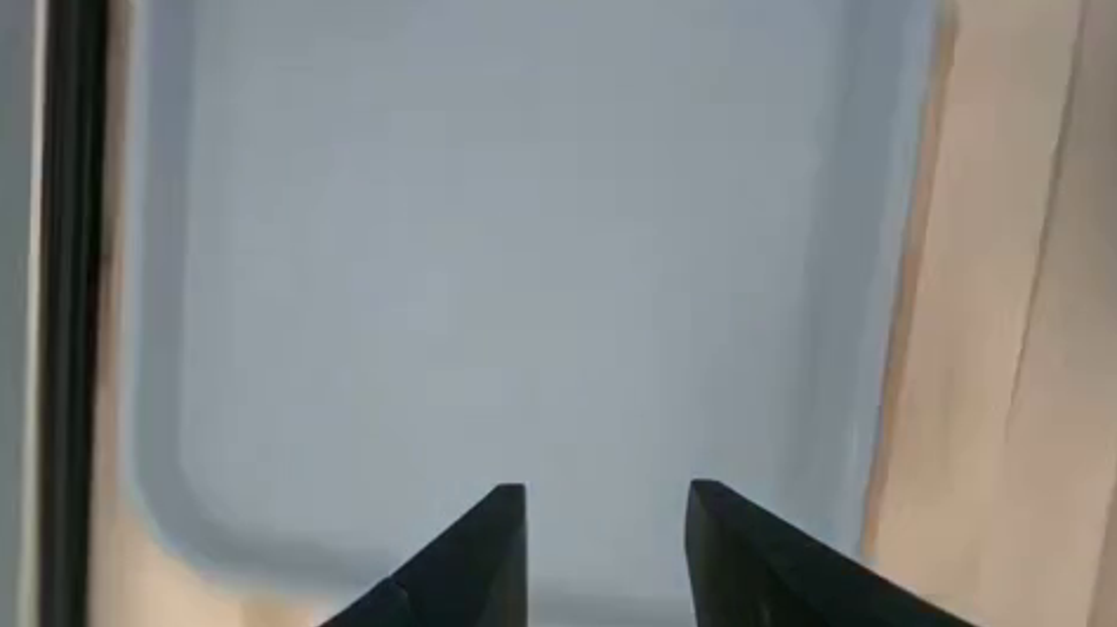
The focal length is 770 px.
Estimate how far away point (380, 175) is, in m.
0.358
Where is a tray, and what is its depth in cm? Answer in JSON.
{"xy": [521, 173], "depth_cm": 34.4}
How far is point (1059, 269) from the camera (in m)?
0.305
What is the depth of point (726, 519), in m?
0.091
